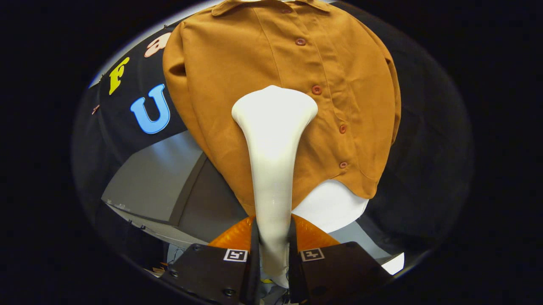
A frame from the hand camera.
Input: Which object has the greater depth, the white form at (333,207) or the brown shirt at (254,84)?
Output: It would be the white form.
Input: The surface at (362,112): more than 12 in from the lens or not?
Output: no
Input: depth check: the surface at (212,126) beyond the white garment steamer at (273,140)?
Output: yes
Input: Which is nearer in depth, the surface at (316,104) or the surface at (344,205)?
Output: I'd say the surface at (316,104).
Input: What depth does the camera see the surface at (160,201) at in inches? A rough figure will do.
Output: Looks like 5 in.
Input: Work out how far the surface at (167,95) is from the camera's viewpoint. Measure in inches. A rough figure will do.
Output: It's 20 in away.
